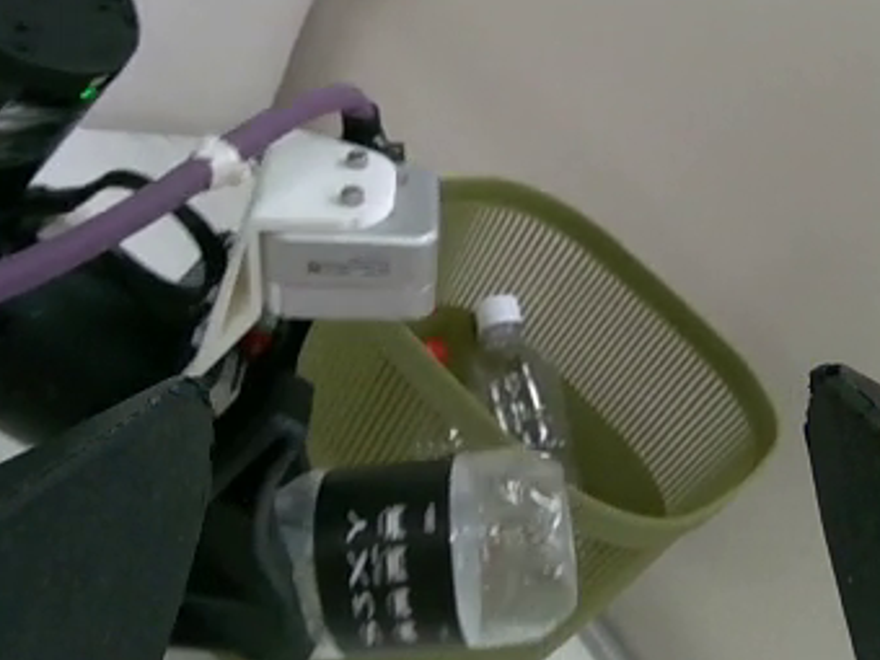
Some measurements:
Prompt: How much jaw opening does the black label @ x=381, y=518 require? Tell me briefly.
Response: roughly 1.6 in

Prompt: Guess the length of the black label @ x=381, y=518. Answer in a sentence.
Response: It comes to about 2.2 in.

Prompt: The bottle @ x=446, y=552 and the lid @ x=498, y=311: which one is nearer to the camera? Tell me briefly.
Response: Looks like the bottle.

